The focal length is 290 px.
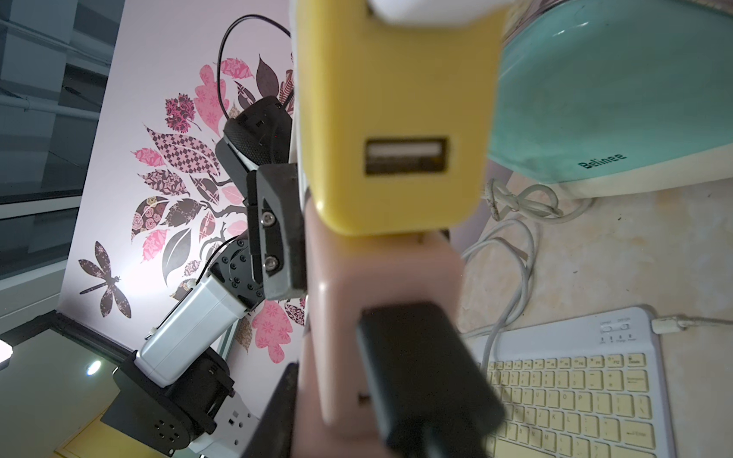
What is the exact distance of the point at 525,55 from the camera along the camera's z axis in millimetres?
224

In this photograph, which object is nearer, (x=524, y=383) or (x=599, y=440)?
(x=599, y=440)

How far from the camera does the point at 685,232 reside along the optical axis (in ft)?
0.866

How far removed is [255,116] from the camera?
0.744 ft

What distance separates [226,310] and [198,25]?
63.9 cm

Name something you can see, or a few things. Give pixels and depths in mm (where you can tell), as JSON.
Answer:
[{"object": "white cable", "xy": [672, 323]}, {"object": "yellow charger", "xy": [399, 98], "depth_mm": 44}, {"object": "blurred black plug", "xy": [413, 357]}, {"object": "pink charger", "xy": [380, 277]}]

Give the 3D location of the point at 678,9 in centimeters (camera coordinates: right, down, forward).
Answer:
(17.1, -11.3, 16.9)

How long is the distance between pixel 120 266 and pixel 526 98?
0.941 metres

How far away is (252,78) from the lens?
62.1 centimetres

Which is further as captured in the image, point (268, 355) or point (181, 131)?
point (268, 355)

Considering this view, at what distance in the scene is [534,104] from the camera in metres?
0.262

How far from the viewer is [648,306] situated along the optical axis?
26.9 cm

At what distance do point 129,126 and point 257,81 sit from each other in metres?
0.338

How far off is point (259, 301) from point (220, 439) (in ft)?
0.694

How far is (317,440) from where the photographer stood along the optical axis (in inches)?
2.56

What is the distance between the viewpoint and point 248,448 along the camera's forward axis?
6.1cm

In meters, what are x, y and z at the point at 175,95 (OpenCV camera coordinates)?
(-0.454, -0.296, 0.629)

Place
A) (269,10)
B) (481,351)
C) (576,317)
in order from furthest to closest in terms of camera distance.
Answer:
(269,10) → (481,351) → (576,317)
